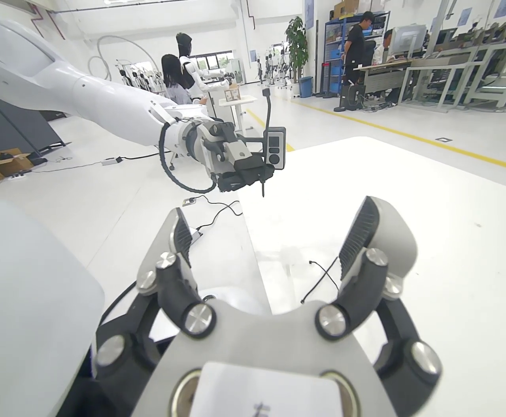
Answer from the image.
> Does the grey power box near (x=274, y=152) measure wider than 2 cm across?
Yes
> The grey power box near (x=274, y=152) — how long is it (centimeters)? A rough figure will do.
7 cm
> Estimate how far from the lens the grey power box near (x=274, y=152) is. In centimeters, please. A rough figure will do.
29 cm
